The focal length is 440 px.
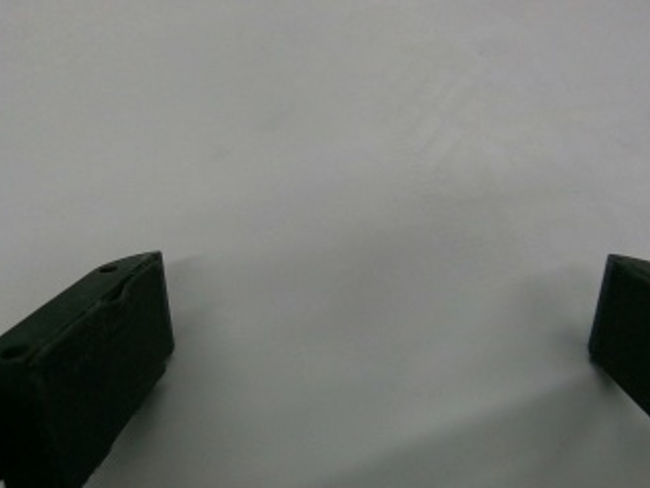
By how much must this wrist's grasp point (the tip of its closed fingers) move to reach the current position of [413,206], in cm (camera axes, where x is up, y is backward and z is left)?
(1.8, -0.6, -1.1)

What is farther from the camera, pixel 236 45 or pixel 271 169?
pixel 236 45

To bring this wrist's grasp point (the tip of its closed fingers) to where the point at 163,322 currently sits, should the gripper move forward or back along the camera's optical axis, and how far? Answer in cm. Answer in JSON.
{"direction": "back", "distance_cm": 2.6}

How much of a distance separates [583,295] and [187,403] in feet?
0.318

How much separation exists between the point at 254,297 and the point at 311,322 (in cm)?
1.6

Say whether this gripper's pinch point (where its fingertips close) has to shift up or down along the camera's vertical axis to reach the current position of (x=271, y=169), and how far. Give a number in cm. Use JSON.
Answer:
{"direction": "up", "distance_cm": 2.9}

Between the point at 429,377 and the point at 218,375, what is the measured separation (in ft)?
0.158

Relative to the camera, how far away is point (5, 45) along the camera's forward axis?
153 millimetres

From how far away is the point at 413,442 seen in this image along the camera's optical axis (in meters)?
0.093

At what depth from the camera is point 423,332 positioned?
104 mm

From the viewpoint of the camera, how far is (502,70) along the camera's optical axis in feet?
0.458

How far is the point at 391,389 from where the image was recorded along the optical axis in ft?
0.323

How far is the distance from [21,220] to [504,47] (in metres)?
0.156

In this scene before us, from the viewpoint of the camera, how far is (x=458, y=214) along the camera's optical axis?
0.117 metres

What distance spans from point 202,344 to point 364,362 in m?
0.038

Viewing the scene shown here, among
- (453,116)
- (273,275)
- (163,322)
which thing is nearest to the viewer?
(163,322)

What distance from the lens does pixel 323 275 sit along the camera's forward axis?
0.111 metres

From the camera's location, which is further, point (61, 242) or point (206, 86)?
point (206, 86)

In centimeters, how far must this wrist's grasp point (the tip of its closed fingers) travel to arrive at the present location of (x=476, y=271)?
2.5

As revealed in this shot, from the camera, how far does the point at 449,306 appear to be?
4.18 inches

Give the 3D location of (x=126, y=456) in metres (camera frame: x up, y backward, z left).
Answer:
(-0.045, -0.095, 0.042)

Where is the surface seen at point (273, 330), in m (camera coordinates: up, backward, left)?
(-0.021, -0.106, 0.012)

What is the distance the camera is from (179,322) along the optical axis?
0.108 m

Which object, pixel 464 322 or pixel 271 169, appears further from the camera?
pixel 271 169

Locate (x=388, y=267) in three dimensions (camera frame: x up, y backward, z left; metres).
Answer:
(-0.006, -0.111, -0.016)

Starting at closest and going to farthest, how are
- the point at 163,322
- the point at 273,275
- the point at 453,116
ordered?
the point at 163,322
the point at 273,275
the point at 453,116

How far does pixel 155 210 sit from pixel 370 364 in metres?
0.071
